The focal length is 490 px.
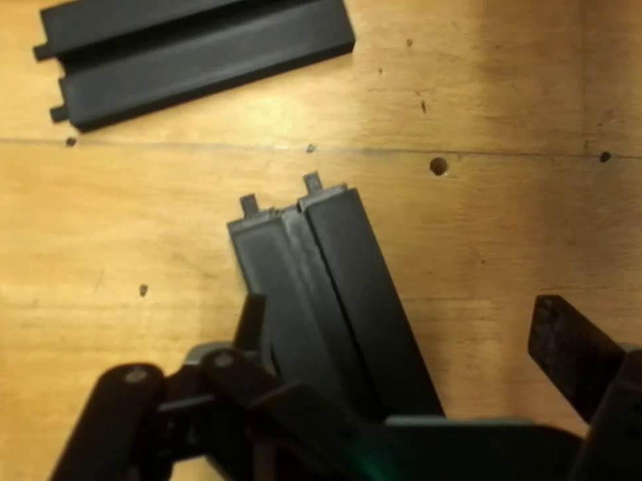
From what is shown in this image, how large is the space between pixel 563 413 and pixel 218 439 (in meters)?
0.21

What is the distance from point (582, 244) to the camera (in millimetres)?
262

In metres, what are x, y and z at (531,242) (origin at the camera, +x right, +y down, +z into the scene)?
(0.111, 0.001, 0.261)

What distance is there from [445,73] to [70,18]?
0.20 metres

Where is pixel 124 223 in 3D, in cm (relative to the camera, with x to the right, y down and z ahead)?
(-10.2, -0.9, 25.3)

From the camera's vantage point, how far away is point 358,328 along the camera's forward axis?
0.23 metres

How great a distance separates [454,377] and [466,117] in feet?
0.45

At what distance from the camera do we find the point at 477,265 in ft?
0.85

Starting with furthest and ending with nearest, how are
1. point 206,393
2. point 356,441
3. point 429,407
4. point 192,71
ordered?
1. point 192,71
2. point 429,407
3. point 206,393
4. point 356,441

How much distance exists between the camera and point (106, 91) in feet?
0.82

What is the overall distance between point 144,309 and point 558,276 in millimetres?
215

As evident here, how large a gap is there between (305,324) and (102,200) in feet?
0.41

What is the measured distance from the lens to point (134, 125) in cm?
25.9

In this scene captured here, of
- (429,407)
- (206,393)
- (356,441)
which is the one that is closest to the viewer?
(356,441)

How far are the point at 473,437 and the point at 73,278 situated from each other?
22.1 cm

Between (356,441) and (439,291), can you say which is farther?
(439,291)

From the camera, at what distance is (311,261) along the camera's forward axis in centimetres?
23.7

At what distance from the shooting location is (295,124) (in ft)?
0.86

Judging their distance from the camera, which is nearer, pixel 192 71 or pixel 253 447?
pixel 253 447

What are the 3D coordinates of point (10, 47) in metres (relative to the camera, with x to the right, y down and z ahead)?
(-0.167, -0.104, 0.261)

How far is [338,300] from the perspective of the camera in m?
0.24

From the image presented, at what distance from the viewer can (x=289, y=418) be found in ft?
0.29
